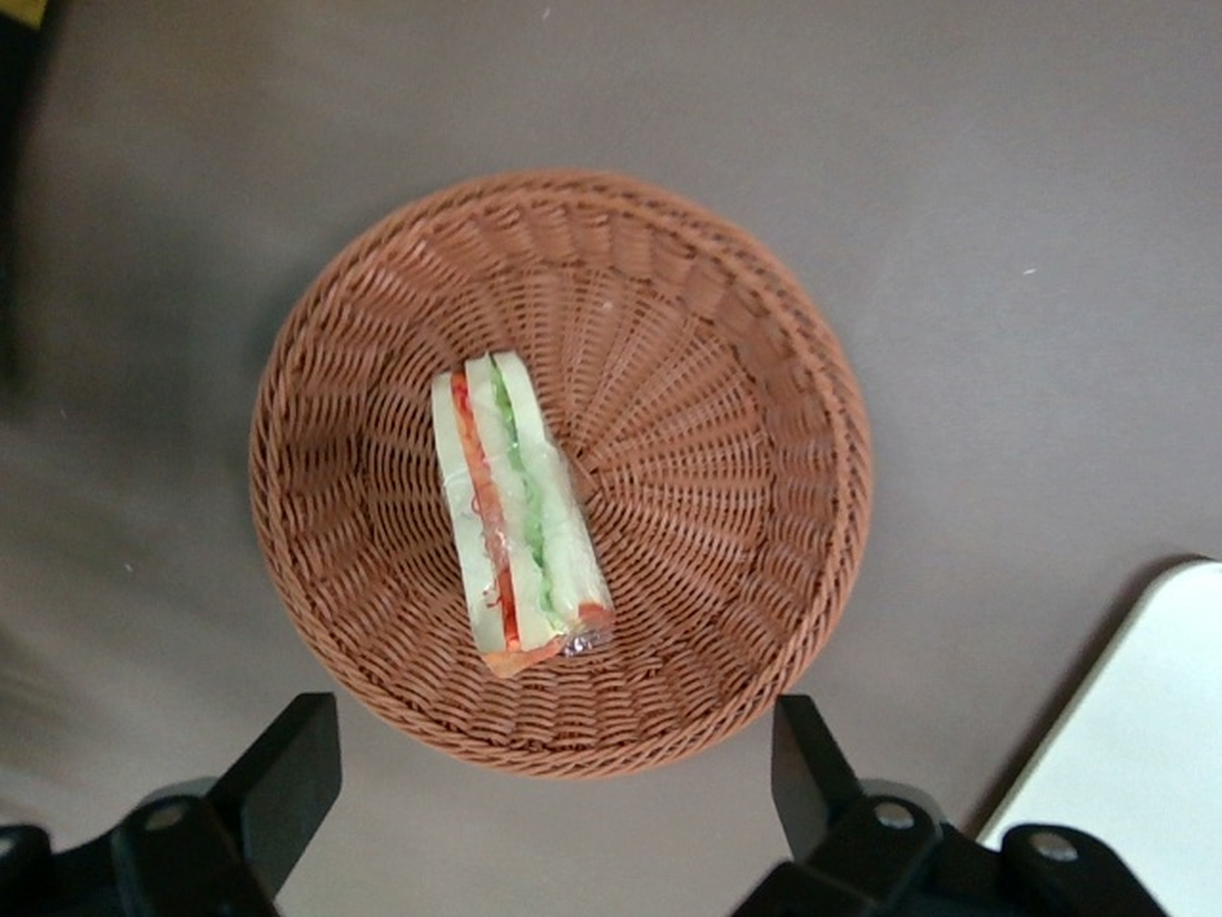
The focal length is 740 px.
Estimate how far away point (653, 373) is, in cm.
36.8
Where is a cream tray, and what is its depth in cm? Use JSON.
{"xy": [1146, 746], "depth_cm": 41.0}
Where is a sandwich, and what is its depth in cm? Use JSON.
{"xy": [516, 518], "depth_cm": 31.0}
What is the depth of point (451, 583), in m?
0.402
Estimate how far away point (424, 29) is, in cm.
35.8
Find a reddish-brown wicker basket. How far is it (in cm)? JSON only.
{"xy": [728, 383], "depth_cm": 37.0}
